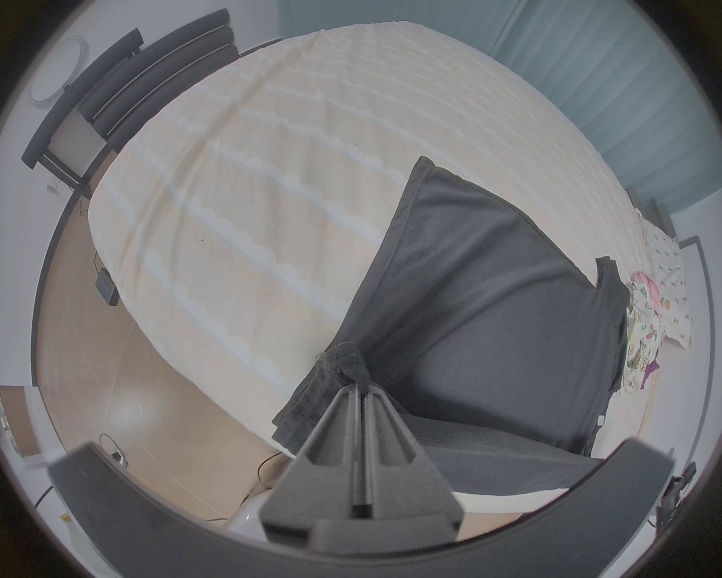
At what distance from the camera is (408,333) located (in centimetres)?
16.6

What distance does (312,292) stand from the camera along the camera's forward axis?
16.8 cm

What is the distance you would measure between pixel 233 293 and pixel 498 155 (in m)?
0.41

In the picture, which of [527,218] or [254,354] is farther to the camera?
[527,218]

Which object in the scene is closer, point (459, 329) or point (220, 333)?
point (220, 333)

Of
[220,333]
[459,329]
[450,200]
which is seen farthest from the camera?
[450,200]

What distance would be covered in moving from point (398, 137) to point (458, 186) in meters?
0.10

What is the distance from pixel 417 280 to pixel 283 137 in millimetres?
231

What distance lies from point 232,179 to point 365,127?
0.18m

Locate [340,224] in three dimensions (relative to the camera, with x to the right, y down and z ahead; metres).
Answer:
(-0.020, -0.062, 0.182)

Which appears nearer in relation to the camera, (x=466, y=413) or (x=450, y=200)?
(x=466, y=413)

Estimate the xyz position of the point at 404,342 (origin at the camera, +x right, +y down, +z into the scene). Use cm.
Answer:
(3.8, 4.6, 16.4)

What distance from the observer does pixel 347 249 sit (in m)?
0.18

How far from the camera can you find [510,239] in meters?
0.20

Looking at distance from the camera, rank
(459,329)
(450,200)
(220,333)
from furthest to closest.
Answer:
(450,200)
(459,329)
(220,333)

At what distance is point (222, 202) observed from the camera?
17.0cm

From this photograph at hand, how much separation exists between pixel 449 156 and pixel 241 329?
0.32m

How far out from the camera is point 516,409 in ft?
0.53

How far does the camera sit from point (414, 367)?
16.1 centimetres

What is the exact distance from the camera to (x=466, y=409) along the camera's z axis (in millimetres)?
160

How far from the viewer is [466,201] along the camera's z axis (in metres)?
0.20

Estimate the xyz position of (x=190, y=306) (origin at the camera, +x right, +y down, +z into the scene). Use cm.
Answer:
(-16.0, 1.6, 14.8)

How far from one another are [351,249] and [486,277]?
14.4cm
